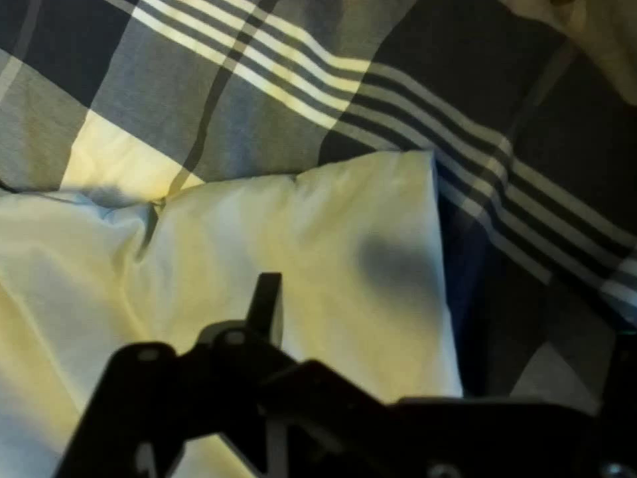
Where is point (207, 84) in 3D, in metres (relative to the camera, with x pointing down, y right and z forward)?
(-0.087, -0.063, 0.275)

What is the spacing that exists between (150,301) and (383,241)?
137 millimetres

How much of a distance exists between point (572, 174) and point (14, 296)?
1.027 ft

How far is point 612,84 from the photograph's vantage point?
0.222 m

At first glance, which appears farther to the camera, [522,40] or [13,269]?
[13,269]

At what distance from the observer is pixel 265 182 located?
0.249 m

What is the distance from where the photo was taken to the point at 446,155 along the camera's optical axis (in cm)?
22.9

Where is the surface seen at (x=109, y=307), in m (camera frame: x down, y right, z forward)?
(0.040, -0.122, 0.285)

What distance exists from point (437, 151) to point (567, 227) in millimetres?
67

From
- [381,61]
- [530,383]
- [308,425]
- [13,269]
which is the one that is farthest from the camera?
[13,269]

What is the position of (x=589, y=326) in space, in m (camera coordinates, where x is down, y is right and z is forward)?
(0.024, 0.073, 0.132)

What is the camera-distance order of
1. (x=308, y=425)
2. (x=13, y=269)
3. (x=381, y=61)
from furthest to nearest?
(x=13, y=269) > (x=381, y=61) > (x=308, y=425)

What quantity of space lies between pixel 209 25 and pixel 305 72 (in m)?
0.067

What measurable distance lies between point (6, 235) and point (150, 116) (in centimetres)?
11.4

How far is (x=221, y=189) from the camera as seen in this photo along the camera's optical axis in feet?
0.853

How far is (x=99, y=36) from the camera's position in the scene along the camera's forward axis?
0.300 meters

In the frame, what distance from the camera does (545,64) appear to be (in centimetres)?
22.8

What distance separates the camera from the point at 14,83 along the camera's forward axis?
0.321m

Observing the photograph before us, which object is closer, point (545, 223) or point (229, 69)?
point (545, 223)

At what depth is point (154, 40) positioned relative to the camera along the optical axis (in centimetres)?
28.7

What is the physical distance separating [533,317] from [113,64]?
0.273m

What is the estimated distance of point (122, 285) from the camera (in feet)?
0.920

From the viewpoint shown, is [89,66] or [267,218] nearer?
[267,218]
